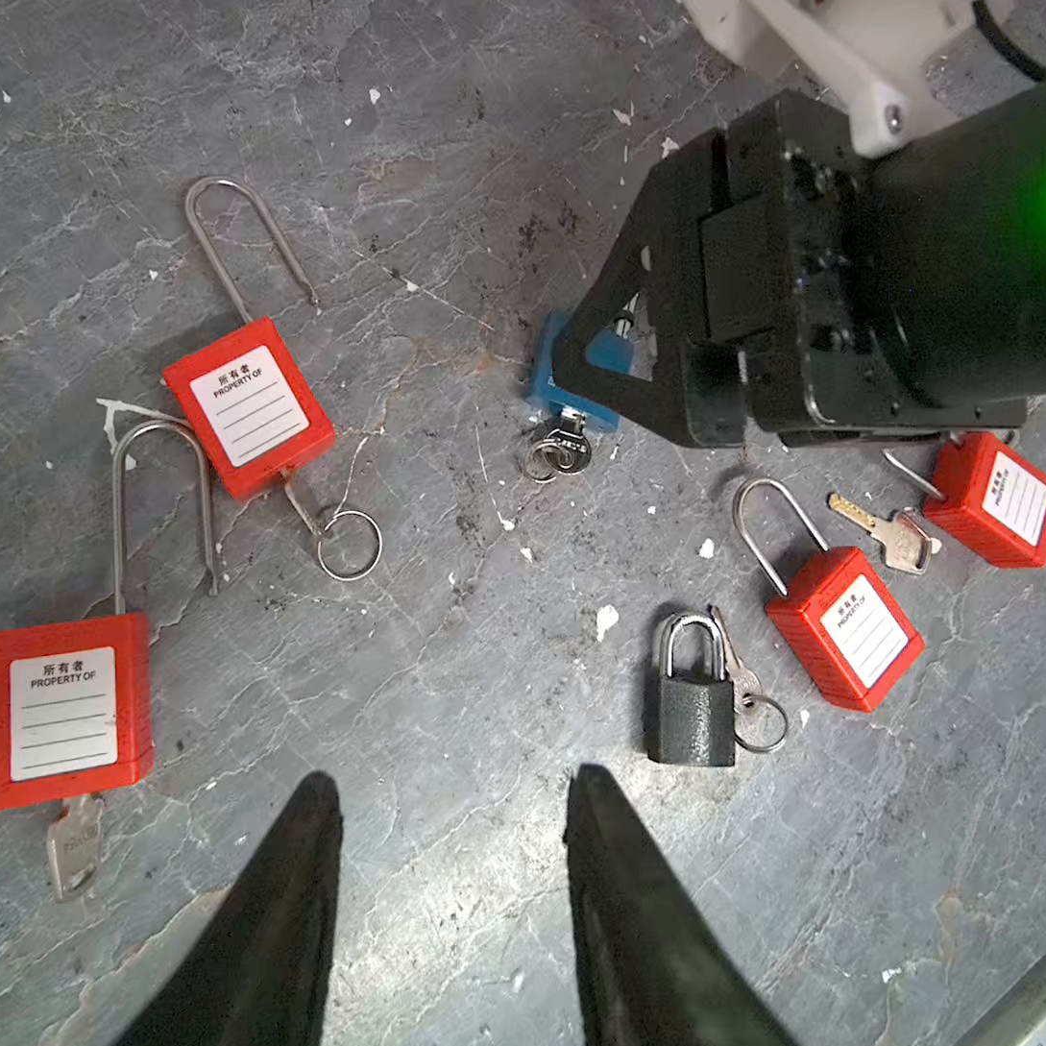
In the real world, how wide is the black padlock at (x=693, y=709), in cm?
2.9 centimeters.
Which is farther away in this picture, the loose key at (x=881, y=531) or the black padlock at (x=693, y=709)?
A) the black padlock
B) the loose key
B)
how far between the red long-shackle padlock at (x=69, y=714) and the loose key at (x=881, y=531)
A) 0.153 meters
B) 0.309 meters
B)
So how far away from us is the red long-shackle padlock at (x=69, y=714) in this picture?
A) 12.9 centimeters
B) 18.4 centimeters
B)
